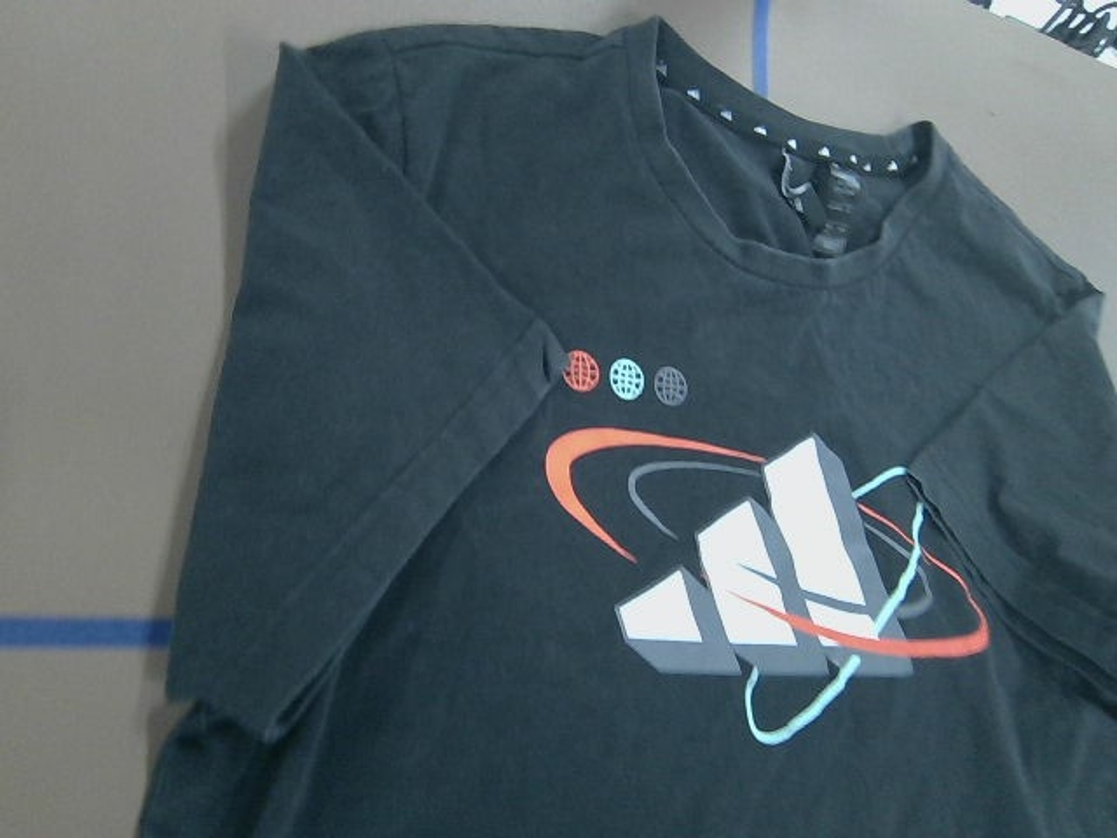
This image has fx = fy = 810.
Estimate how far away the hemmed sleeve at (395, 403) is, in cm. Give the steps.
Actual size ≈ 11.5 cm
Endpoints: (222, 371), (519, 426)
Size in pixels = √((519 - 222)² + (426 - 371)²) = 302 px
Distance from the camera = focal length · actual size / size in pixels = 810 · 11.5 / 302 = 30.8 cm
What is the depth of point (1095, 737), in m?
0.44
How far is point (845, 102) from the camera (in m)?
0.46
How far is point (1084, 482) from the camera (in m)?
0.45
